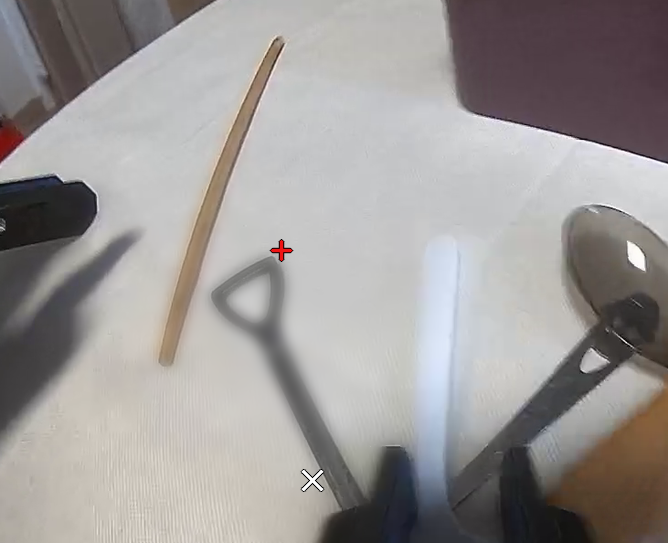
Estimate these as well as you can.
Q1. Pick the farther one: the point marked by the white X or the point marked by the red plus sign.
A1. The point marked by the red plus sign.

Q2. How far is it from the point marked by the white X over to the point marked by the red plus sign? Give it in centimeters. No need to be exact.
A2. 8 cm.

